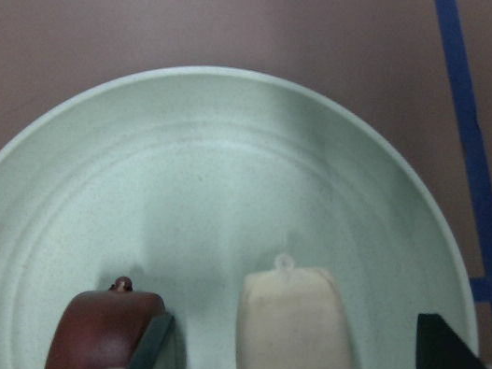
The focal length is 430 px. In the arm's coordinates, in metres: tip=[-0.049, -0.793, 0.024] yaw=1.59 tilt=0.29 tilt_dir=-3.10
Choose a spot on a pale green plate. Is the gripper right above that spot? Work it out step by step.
Pale green plate: at (171, 178)
Going straight down, the gripper lands at: (292, 324)
Offset right in the picture ≈ -0.050 m
Offset up in the picture ≈ 0.059 m
Picture right, in the arm's axes = (cos(yaw), sin(yaw)) = (cos(1.59), sin(1.59)) = (-0.019, 1.000)
Picture up, in the arm's axes = (-sin(yaw), cos(yaw)) = (-1.000, -0.019)
Move = offset right × picture right + offset up × picture up = -0.050 × (-0.019, 1.000) + 0.059 × (-1.000, -0.019) = (-0.058, -0.051) m
New position = tip + move = (-0.049, -0.793) + (-0.058, -0.051) = (-0.107, -0.844) m
Length of the move = √((-0.058)² + (-0.051)²) = 0.077 m
Lined up (within 0.02 m)? 0.077 ≥ 0.02, so no
